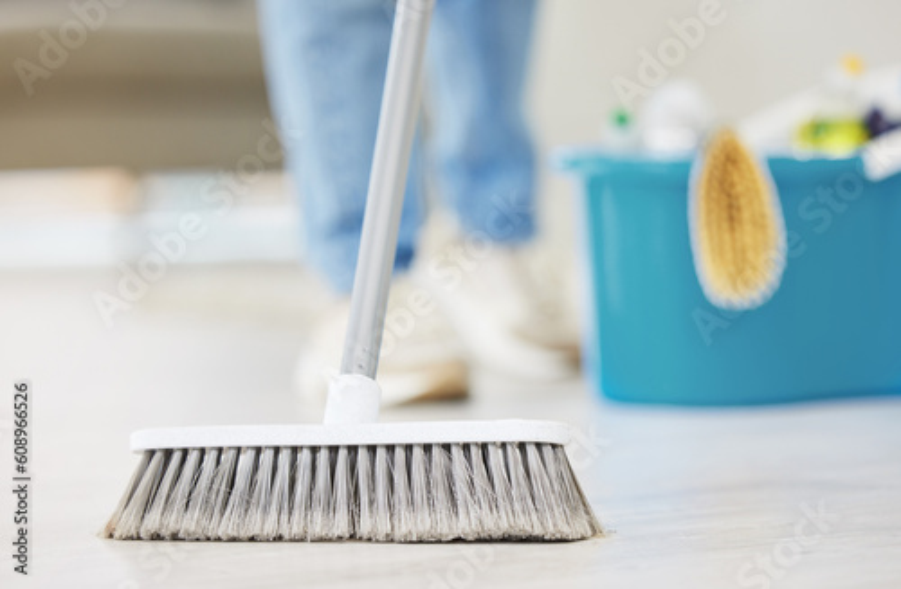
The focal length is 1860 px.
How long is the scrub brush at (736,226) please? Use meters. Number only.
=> 0.16
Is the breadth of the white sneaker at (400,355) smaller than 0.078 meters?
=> nope
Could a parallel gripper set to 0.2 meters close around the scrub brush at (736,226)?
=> yep
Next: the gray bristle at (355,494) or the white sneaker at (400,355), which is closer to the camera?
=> gray bristle
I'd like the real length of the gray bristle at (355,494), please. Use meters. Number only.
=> 0.30
